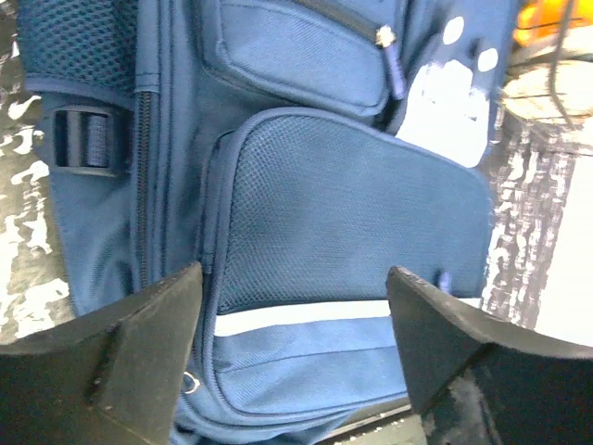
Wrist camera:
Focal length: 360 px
Prompt: I need to know which of pixel 142,336 and pixel 247,364 is farther from the camera.
Response: pixel 247,364

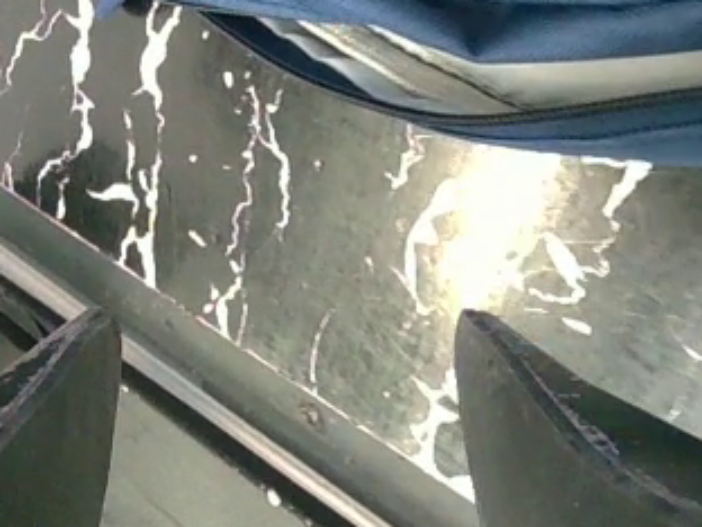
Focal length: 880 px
Prompt: I need to know which of pixel 208,77 and pixel 138,471 is farther from the camera.
Response: pixel 138,471

